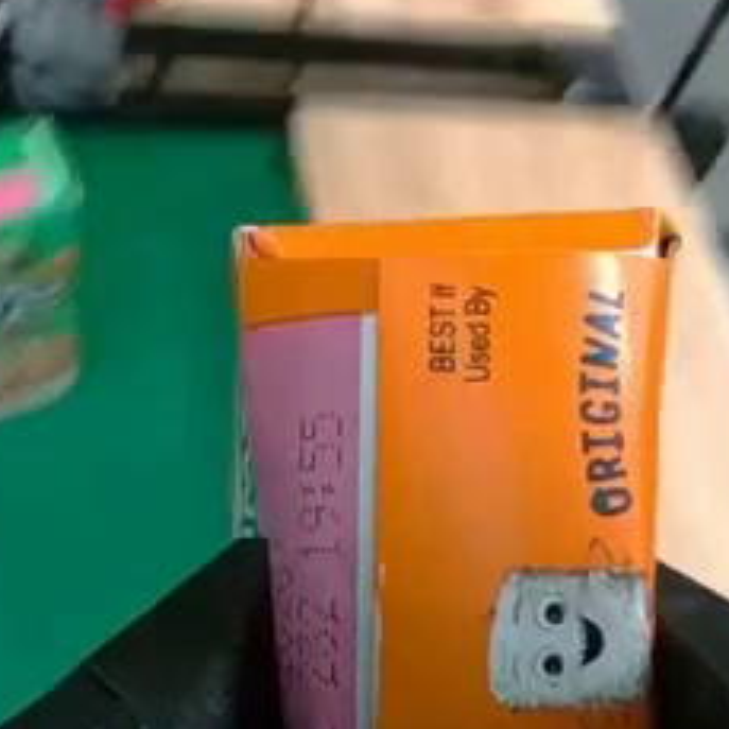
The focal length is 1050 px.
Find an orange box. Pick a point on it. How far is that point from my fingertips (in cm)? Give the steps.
Where the fingertips would meet: at (451, 596), depth ≈ 10.9 cm
Orange box: at (463, 615), depth ≈ 8.0 cm
Ahead = object depth - fingertip depth = 8.0 - 10.9 = -2.9 cm
Right of the fingertips ≈ -0.2 cm
Down from the fingertips ≈ -0.3 cm
Distance = √(ahead² + right² + down²) = √((-2.9)² + (-0.2)² + (-0.3)²) = 2.9 cm
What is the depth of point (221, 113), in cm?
54.1
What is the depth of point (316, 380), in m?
0.08
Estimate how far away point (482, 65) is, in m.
0.59
